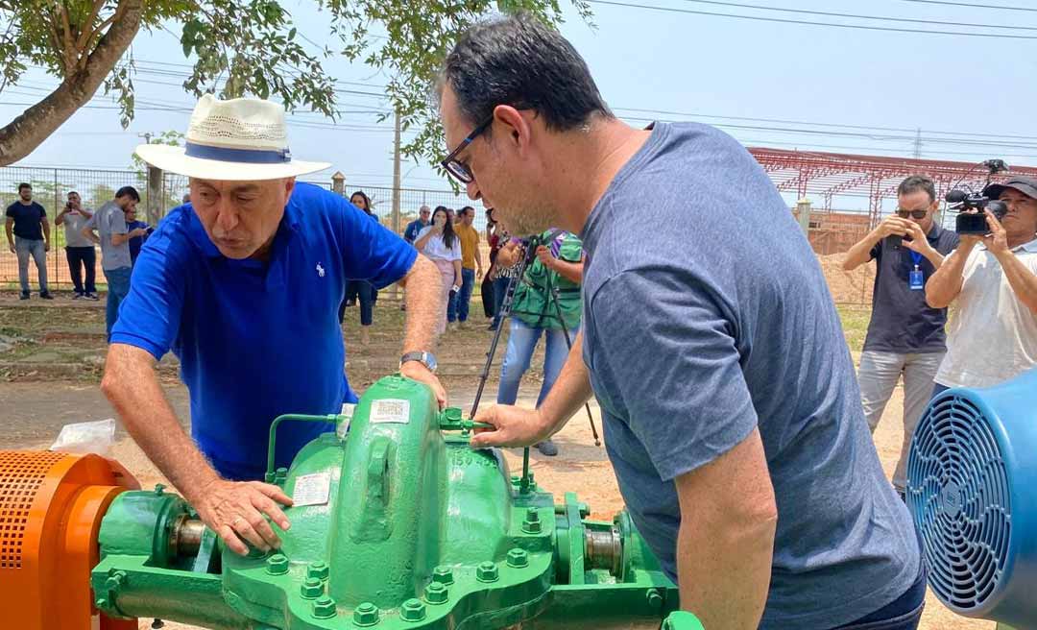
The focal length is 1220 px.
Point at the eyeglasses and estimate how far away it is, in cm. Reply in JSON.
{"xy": [452, 157], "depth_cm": 194.8}
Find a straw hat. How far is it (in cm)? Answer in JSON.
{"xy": [231, 142], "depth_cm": 236.7}
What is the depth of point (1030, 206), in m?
3.39
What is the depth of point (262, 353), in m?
2.46
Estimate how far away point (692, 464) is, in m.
1.76
